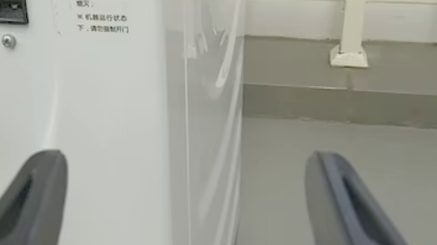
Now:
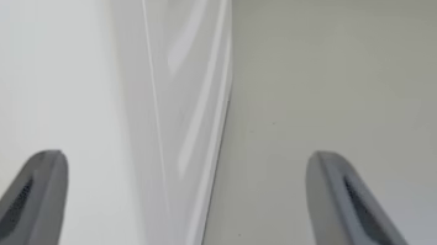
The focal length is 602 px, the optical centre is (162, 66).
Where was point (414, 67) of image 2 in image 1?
[401, 215]
